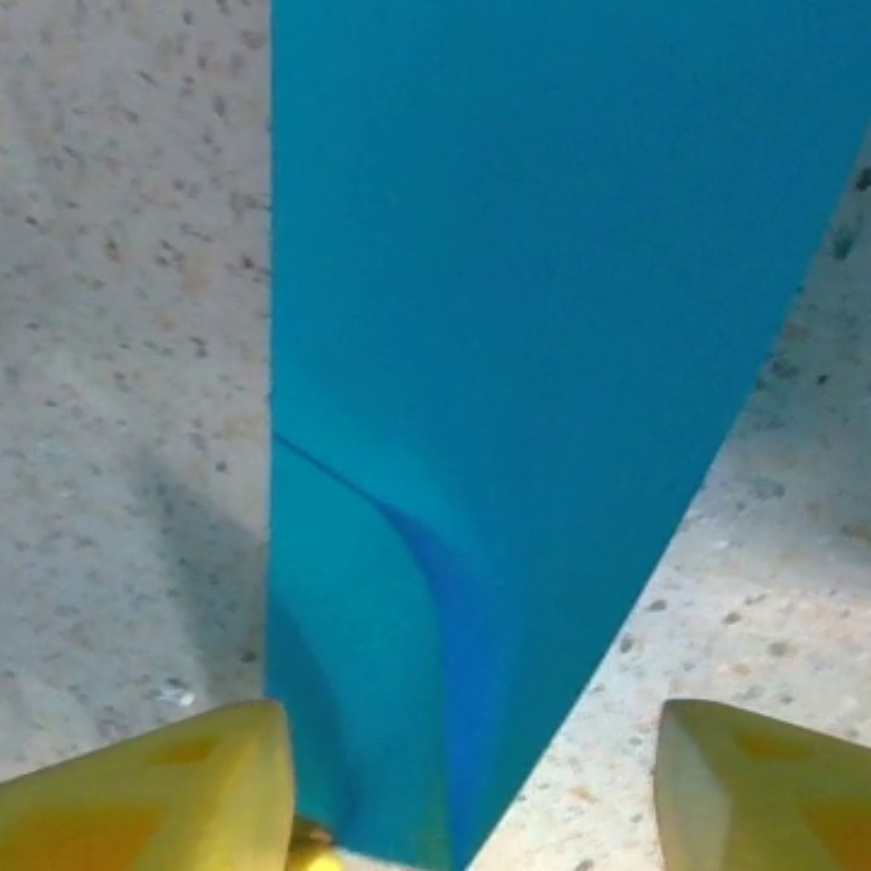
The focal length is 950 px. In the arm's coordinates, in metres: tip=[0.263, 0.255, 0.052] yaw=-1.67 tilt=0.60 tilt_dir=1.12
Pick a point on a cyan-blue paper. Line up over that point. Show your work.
Cyan-blue paper: at (586, 42)
Where the gripper would land: (623, 600)
Offset right in the picture ≈ -0.005 m
Offset up in the picture ≈ 0.068 m
Picture right, in the arm's axes = (cos(yaw), sin(yaw)) = (cos(-1.67), sin(-1.67)) = (-0.099, -0.995)
Picture up, in the arm's axes = (-sin(yaw), cos(yaw)) = (0.995, -0.099)
Move = offset right × picture right + offset up × picture up = -0.005 × (-0.099, -0.995) + 0.068 × (0.995, -0.099) = (0.068, -0.002) m
New position = tip + move = (0.263, 0.255) + (0.068, -0.002) = (0.331, 0.253) m
Length of the move = √(0.068² + (-0.002)²) = 0.068 m
Lined up to begin with (within 0.02 m)? 0.068 ≥ 0.02, so no
